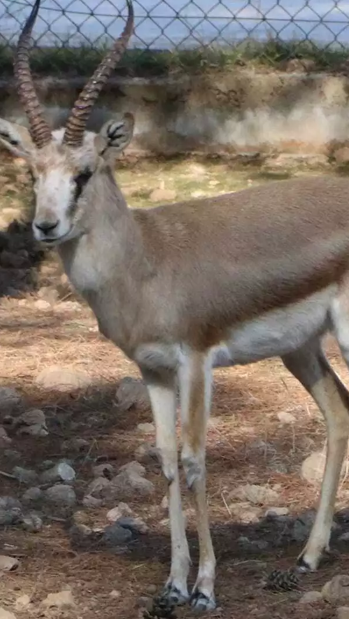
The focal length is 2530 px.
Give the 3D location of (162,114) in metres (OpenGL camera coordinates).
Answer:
(-0.08, 1.42, -18.42)

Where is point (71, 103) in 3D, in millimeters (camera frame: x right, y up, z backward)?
(-737, 1480, -18158)

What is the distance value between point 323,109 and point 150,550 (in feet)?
28.6

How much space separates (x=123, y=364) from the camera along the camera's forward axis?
13922mm

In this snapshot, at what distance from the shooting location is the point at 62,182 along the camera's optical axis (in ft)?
28.6

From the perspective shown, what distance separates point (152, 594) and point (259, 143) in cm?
962

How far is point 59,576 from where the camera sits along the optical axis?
9.41 m

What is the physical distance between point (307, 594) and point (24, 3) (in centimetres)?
1174

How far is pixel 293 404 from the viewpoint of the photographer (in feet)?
42.1

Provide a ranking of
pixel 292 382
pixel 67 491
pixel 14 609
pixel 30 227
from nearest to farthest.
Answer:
pixel 14 609, pixel 67 491, pixel 292 382, pixel 30 227

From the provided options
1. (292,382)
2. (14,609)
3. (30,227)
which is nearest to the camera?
(14,609)

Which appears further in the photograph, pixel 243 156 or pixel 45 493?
pixel 243 156

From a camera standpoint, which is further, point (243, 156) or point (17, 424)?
point (243, 156)

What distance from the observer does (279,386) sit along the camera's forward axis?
13.4m

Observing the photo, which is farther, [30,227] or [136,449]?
[30,227]

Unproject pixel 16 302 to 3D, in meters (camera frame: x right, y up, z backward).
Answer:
(-0.98, 0.04, -15.72)

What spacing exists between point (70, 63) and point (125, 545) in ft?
29.6

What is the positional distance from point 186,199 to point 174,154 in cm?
124

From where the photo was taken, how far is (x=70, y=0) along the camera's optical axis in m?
23.5

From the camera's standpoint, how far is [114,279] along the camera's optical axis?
9.05 m

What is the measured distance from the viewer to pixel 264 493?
1086 cm

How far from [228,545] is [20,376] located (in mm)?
3645

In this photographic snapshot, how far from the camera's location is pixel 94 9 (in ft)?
64.1
